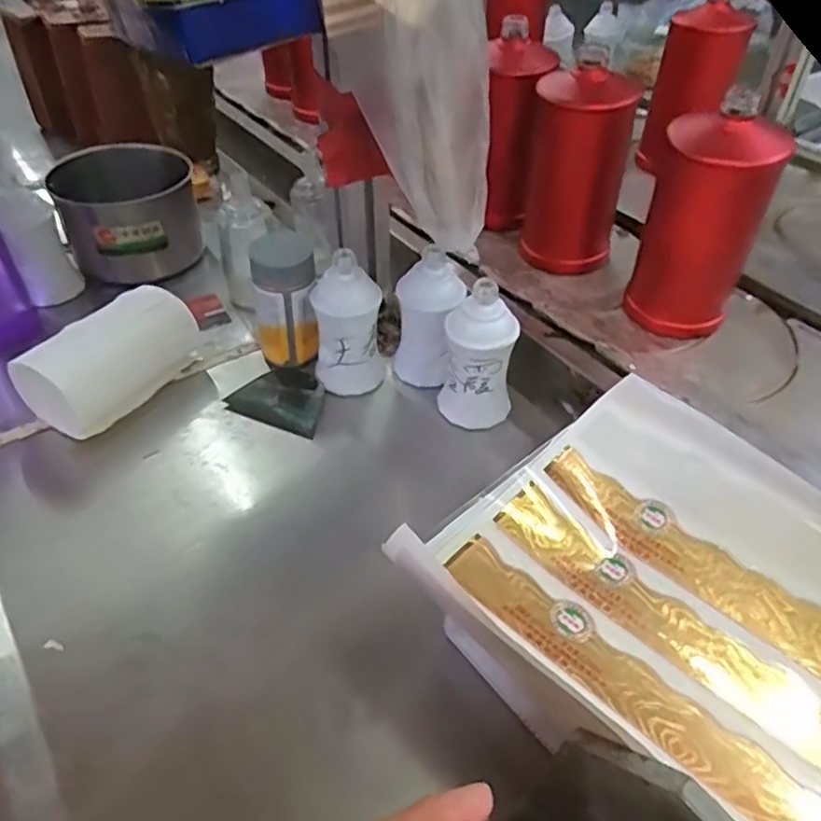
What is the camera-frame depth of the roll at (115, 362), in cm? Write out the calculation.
Opposite edges: (31, 411), (192, 313)
Actual size across the view ≈ 15.6 cm
Apparent size = √((192 - 31)² + (411 - 313)²) = 188 px
Focal length ≈ 640 px
Depth = focal length · actual size / apparent size = 640 · 15.6 / 188 = 53.1 cm
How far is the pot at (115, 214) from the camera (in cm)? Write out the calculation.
Opposite edges: (56, 210), (198, 211)
Actual size across the view ≈ 14.6 cm
Apparent size = √((198 - 56)² + (211 - 210)²) = 142 px
Depth = focal length · actual size / apparent size = 640 · 14.6 / 142 = 65.8 cm
